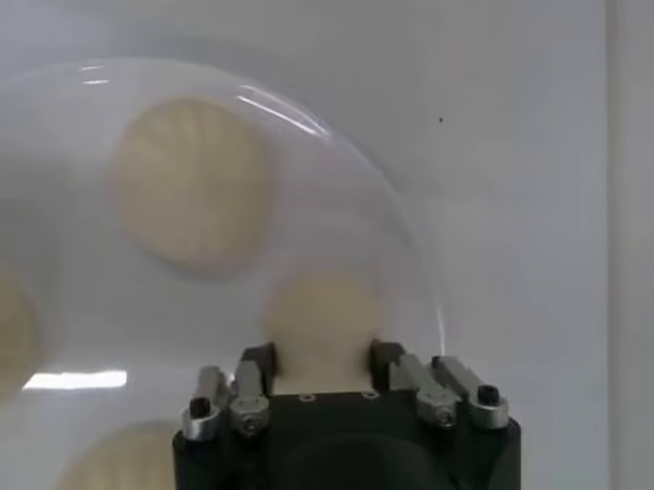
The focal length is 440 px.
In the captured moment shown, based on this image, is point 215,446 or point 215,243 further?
point 215,243

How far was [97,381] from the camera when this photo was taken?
21.6 cm

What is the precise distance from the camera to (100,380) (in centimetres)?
21.6

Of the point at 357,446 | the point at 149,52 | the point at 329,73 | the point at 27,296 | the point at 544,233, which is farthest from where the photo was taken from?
the point at 544,233

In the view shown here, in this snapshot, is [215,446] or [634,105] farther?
[634,105]

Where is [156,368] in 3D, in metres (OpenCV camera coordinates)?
(-0.091, 0.065, 0.226)

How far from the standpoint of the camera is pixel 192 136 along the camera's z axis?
23.5 centimetres

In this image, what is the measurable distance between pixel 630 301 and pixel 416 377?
28.0cm

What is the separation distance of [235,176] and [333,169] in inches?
2.35

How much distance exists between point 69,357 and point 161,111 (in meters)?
0.136

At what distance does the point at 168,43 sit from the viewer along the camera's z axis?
0.250 metres

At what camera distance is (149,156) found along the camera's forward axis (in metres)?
0.228

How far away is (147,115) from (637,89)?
0.392 m

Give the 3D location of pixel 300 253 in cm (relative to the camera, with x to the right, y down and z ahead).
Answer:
(-1.6, 0.5, 26.0)

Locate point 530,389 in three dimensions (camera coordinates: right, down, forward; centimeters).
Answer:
(15.0, 10.7, 32.9)

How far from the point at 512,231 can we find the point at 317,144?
6.62 inches

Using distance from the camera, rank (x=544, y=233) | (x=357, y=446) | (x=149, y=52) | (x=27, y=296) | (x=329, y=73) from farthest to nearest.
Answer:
(x=544, y=233), (x=329, y=73), (x=149, y=52), (x=27, y=296), (x=357, y=446)

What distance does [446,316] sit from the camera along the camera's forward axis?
12.00 inches

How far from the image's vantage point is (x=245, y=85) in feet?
0.838

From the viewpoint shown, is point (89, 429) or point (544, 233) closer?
point (89, 429)

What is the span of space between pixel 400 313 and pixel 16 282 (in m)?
0.215

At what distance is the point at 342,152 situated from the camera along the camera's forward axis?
0.267 meters

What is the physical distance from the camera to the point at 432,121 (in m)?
0.316
